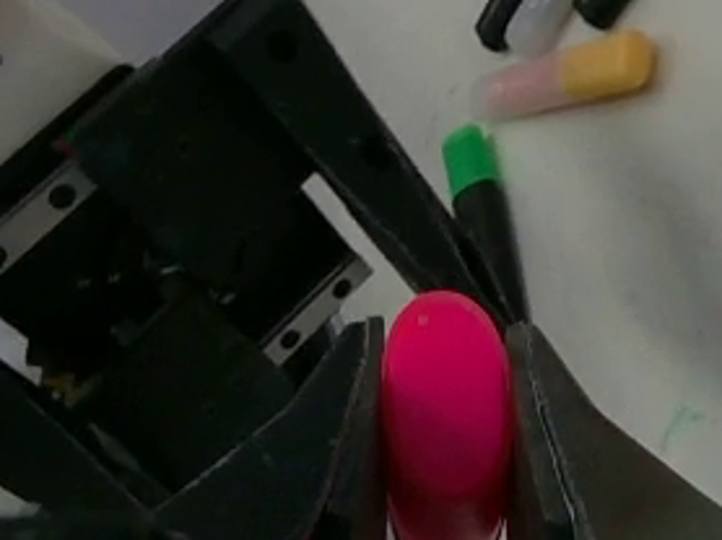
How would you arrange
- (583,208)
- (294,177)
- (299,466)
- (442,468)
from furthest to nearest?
(583,208) > (294,177) > (442,468) > (299,466)

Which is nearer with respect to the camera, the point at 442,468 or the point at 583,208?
the point at 442,468

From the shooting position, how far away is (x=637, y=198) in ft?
1.271

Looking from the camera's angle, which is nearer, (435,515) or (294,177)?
(435,515)

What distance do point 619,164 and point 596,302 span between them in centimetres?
5.6

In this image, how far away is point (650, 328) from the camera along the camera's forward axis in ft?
1.224

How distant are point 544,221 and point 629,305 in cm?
6.7

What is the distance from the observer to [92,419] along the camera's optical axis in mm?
251

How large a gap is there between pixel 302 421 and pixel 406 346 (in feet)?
0.075

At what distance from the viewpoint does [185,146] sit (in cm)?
23.4

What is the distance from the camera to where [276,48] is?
0.225 meters

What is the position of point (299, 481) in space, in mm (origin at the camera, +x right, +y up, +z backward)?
(-5, -17, -88)

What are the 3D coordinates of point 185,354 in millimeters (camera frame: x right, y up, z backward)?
(-42, -20, -257)

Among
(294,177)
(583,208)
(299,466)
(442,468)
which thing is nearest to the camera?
(299,466)

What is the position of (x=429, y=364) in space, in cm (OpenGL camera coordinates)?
(0.8, -1.1, -12.0)

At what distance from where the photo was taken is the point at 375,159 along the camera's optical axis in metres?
0.235

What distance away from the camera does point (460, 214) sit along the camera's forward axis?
0.464m

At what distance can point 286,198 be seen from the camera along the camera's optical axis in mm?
254

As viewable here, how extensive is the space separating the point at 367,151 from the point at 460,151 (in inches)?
9.64

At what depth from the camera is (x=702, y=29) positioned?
1.207 feet

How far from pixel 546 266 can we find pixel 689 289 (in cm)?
8.3

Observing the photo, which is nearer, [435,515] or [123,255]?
[435,515]

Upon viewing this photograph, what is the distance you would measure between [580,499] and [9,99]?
0.179 metres
